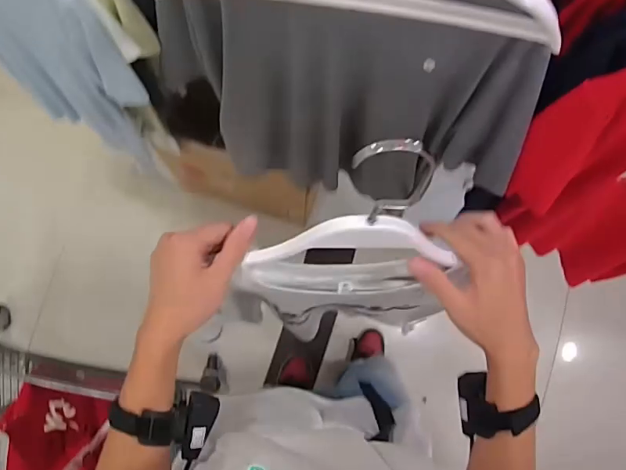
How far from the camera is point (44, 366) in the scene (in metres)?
0.95

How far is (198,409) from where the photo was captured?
0.45m

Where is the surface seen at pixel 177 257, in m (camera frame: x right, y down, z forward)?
(-0.115, 0.021, 0.404)

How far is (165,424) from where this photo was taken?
41.0cm

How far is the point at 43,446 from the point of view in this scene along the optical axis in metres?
0.89

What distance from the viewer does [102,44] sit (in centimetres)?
46.5

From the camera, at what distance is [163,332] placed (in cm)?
40.3

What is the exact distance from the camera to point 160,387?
40.3cm

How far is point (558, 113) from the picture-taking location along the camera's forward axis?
0.46 m

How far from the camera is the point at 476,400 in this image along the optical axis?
1.486ft
